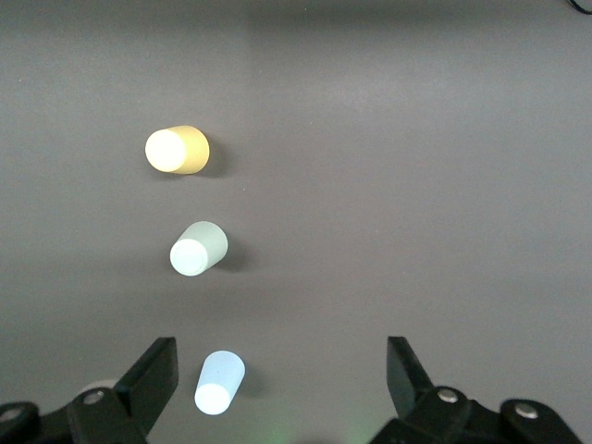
The z-distance from the camera to point 341,219 is twenty-three inches.
The range from the camera to point 559,285 is twenty-four inches.
Point 369,192 appears at a camera distance of twenty-three inches.
Measured from the camera, point 275,271 is twenty-four inches away.
The 3D distance between point 275,271 and point 369,192 comes to eight inches.
